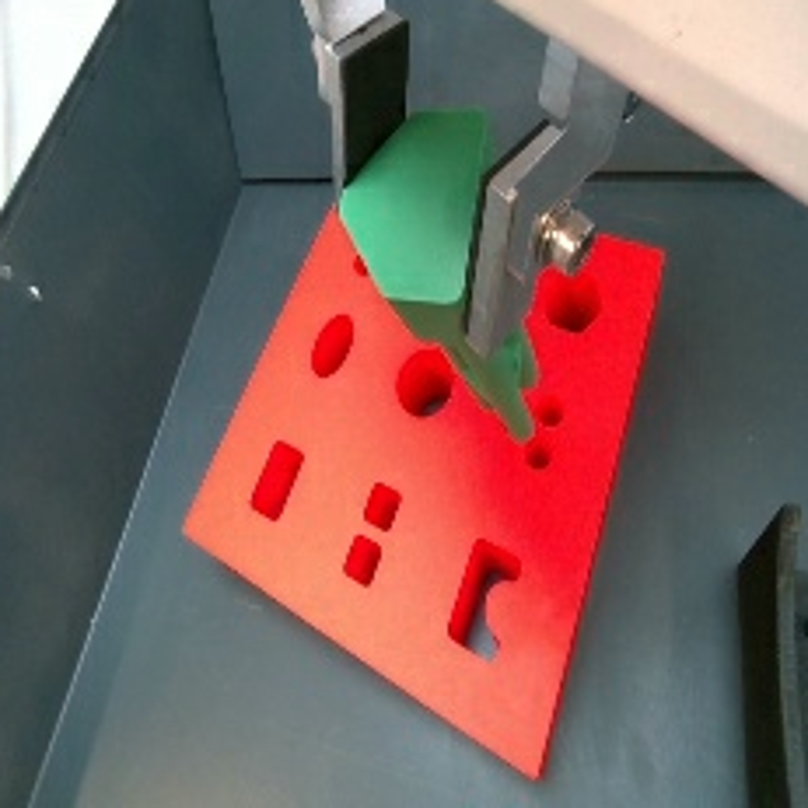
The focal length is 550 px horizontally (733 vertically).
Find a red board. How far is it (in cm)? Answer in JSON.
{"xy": [355, 480], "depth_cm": 32.3}
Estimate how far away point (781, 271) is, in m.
0.352
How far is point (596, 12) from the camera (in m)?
0.068
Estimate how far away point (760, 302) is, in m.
0.348
